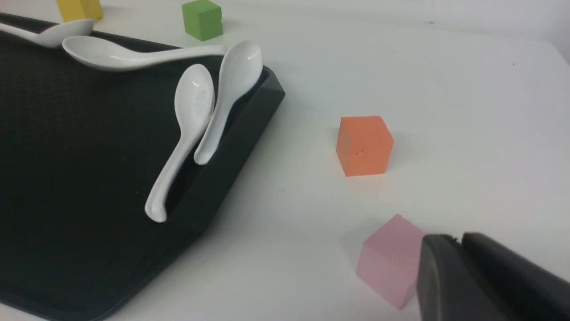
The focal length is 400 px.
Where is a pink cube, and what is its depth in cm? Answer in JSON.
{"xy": [387, 263], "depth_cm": 22.4}
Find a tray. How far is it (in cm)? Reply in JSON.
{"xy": [67, 156], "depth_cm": 32.4}
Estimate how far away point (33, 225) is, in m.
0.274
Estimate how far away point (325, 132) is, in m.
0.363
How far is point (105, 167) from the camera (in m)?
0.316
